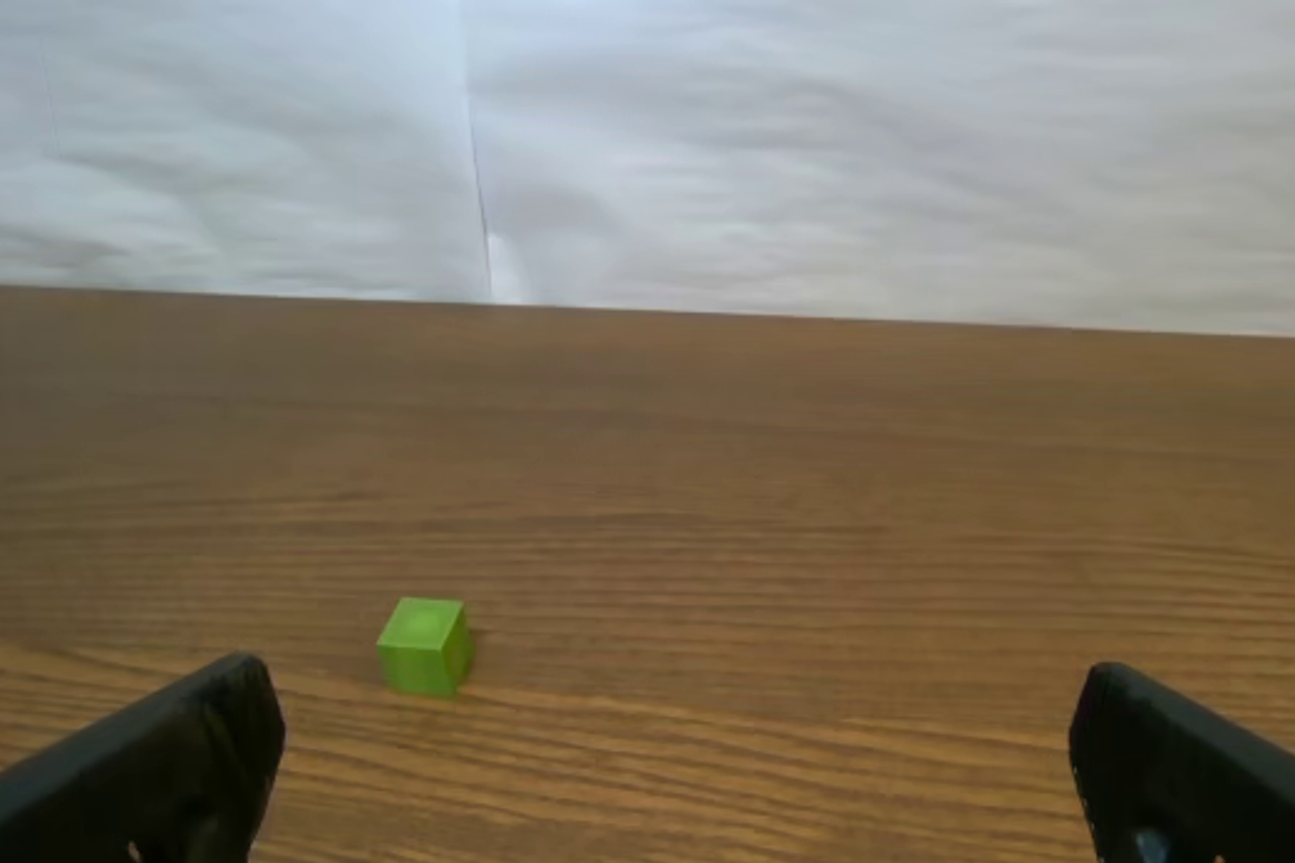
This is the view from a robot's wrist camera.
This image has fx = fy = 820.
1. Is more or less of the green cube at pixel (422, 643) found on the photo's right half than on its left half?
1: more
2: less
2: less
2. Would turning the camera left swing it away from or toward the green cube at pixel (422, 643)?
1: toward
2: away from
1: toward
